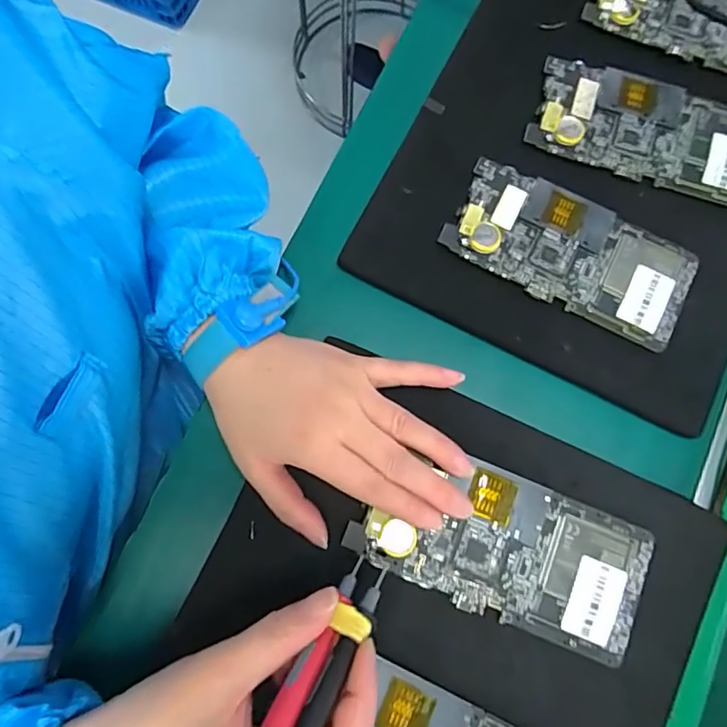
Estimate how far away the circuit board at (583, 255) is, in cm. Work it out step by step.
Edge pixels: (462, 206), (682, 307)
Actual size ≈ 15.6 cm
Apparent size = √((682 − 462)² + (307 − 206)²) = 242 px
Focal length ≈ 530 px
Depth = focal length × actual size ÷ apparent size = 530 × 15.6 ÷ 242 = 34.2 cm
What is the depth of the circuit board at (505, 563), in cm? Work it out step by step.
Edge pixels: (390, 561), (624, 658)
Actual size ≈ 13.5 cm
Apparent size = √((624 − 390)² + (658 − 561)²) = 253 px
Depth = focal length × actual size ÷ apparent size = 530 × 13.5 ÷ 253 = 28.3 cm
